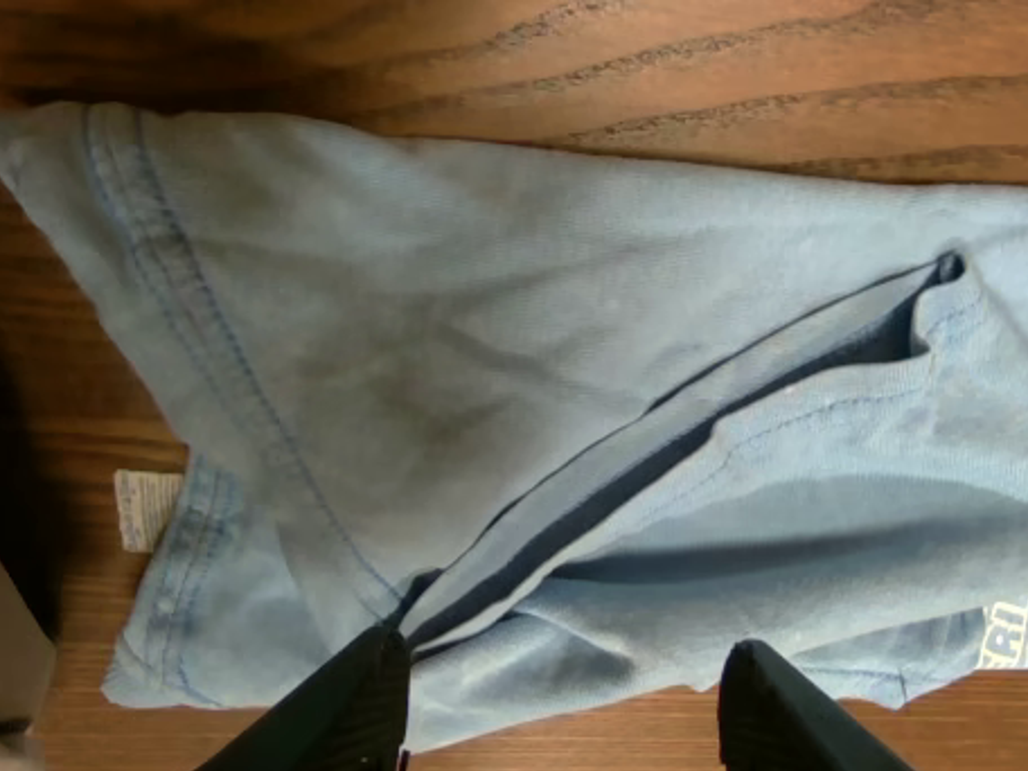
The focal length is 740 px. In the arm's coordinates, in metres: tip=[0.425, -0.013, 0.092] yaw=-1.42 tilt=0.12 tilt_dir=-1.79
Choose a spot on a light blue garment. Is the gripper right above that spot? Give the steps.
Light blue garment: at (636, 413)
Going straight down, the gripper lands at: (524, 367)
Error right in the picture: about 0.027 m
Error up in the picture: about -0.013 m
Picture right, in the arm's axes = (cos(yaw), sin(yaw)) = (cos(-1.42), sin(-1.42)) = (0.150, -0.989)
Picture up, in the arm's axes = (-sin(yaw), cos(yaw)) = (0.989, 0.150)
Move = error right * picture right + error up * picture up = 0.027 * (0.150, -0.989) + (-0.013) * (0.989, 0.150) = (-0.009, -0.029) m
Goal = tip + move = (0.425, -0.013) + (-0.009, -0.029) = (0.416, -0.042) m
Length of the move = sqrt((-0.009)^2 + (-0.029)^2) = 0.030 m
Lined up (within 0.02 m)? 0.030 >= 0.02, so no
